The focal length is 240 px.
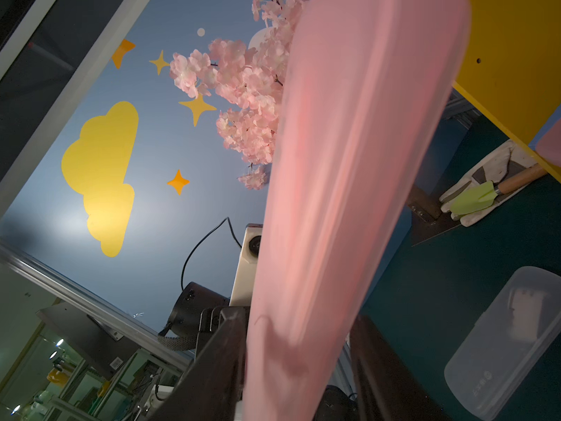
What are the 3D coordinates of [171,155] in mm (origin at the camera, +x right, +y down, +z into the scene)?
(-303, -146, 666)

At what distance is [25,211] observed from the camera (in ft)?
2.174

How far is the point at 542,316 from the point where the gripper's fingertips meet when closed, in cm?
41.6

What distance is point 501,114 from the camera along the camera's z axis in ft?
0.984

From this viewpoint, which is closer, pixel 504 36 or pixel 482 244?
pixel 504 36

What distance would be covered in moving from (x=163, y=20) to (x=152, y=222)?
0.511 m

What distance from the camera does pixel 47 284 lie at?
0.676 m

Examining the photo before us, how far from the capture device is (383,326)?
0.575m

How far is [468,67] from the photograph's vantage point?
0.287 meters

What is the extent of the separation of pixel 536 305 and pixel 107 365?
910 millimetres

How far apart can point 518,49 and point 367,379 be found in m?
0.426

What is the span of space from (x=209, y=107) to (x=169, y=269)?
448 mm

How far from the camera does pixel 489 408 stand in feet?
1.034

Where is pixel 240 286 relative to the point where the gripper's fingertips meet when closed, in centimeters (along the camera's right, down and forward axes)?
(-4.5, 1.7, 12.2)

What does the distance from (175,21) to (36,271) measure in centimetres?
72.7

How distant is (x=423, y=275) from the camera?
0.541m

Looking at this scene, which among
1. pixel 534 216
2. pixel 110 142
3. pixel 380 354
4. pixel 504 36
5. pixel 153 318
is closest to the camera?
pixel 380 354

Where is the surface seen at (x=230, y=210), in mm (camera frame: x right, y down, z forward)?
(-142, -3, 693)

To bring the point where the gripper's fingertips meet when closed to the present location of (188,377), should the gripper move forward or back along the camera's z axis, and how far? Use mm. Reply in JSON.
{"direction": "back", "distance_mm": 27}

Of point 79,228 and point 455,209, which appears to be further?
point 79,228

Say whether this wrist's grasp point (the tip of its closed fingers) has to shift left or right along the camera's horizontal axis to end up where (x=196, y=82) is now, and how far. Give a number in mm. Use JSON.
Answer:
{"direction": "left", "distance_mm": 159}

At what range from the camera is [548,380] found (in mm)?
287

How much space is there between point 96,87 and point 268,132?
0.527m

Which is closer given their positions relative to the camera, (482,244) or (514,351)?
(514,351)

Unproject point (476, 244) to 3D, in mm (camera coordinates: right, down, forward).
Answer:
(395, 63, 461)

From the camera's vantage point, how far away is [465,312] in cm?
41.8

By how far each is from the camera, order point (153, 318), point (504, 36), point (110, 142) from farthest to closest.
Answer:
1. point (153, 318)
2. point (110, 142)
3. point (504, 36)
